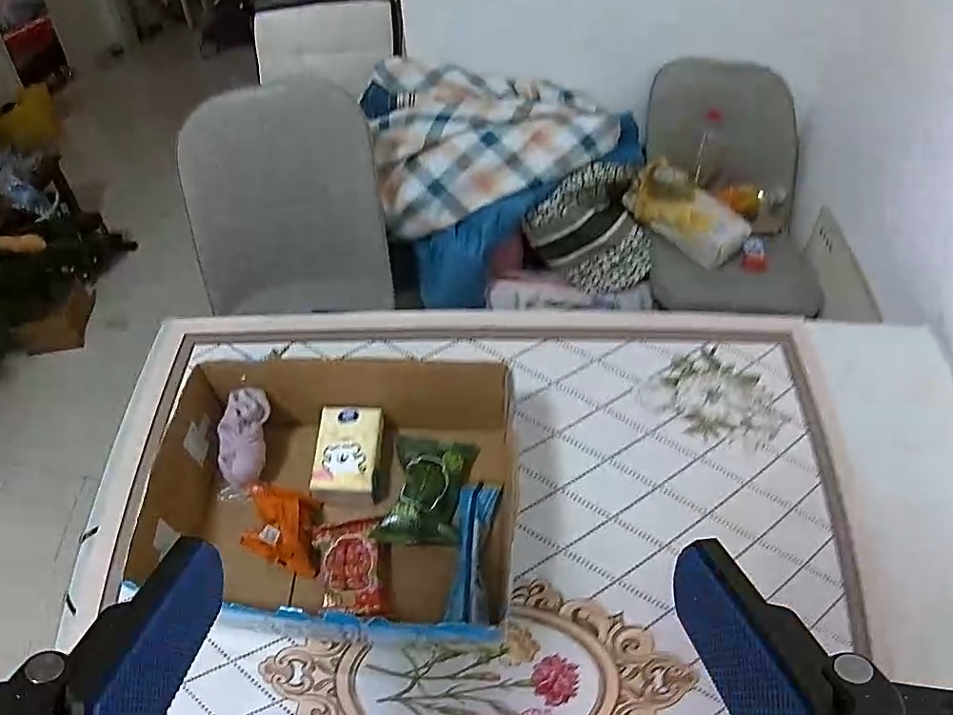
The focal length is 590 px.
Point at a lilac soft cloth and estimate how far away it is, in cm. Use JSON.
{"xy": [244, 439], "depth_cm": 56.6}
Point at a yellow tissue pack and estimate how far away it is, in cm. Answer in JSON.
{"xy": [348, 453], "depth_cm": 57.1}
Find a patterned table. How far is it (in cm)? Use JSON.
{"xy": [642, 496], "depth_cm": 57.3}
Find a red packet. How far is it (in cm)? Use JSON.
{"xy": [353, 567], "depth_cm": 51.7}
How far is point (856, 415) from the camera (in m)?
0.601
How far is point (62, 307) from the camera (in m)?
1.698
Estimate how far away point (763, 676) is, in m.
0.072
